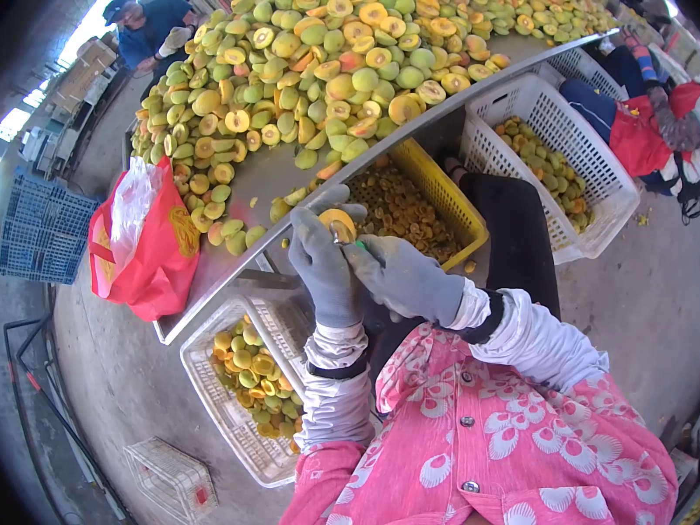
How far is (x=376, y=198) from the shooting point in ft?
3.024

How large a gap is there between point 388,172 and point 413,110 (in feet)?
1.468

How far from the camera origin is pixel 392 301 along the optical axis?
0.853 feet

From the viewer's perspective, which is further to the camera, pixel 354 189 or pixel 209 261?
pixel 354 189

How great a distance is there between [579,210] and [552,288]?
556 mm

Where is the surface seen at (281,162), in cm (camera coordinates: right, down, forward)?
(-16.3, -23.3, 58.6)

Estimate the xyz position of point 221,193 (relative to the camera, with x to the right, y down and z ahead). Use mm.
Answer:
(-315, -171, 592)

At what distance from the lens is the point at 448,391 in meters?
0.288

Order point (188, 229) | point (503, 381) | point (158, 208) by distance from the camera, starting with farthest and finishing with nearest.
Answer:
point (188, 229)
point (158, 208)
point (503, 381)

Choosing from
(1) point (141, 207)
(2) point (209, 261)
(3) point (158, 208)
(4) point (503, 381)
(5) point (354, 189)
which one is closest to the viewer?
(4) point (503, 381)

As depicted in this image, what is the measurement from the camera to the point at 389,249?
0.263 metres

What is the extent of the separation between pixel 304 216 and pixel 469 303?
0.590 feet

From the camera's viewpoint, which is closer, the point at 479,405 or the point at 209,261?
the point at 479,405

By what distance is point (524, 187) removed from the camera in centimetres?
39.0

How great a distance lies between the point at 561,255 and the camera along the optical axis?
0.598 meters

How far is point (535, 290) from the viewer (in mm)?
389

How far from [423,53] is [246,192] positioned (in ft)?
1.745

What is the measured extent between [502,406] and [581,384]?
9.1cm

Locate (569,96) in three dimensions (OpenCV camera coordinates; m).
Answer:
(0.676, -0.543, 0.510)

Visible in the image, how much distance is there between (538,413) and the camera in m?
0.187

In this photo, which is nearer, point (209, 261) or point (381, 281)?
point (381, 281)

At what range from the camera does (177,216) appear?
510mm

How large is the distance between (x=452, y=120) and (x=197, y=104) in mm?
872
